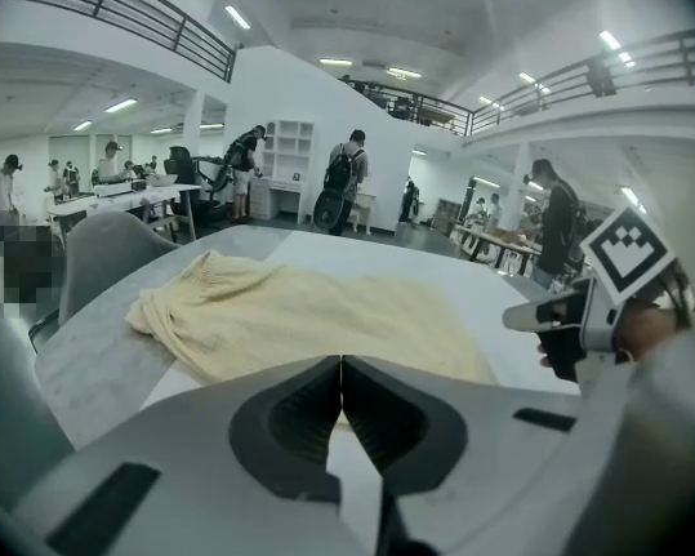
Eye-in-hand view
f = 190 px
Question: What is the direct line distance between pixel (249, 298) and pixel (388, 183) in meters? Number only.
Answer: 3.86

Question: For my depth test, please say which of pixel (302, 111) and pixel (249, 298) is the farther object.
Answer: pixel (302, 111)

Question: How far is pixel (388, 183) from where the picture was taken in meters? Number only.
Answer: 3.50

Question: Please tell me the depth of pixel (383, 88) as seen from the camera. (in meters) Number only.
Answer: 3.71

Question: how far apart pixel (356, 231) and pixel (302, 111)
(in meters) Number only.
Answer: 2.57

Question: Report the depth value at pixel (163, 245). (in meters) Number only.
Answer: 0.51

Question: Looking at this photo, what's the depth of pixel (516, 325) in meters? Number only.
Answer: 0.18

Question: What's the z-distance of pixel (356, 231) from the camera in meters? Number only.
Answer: 3.62

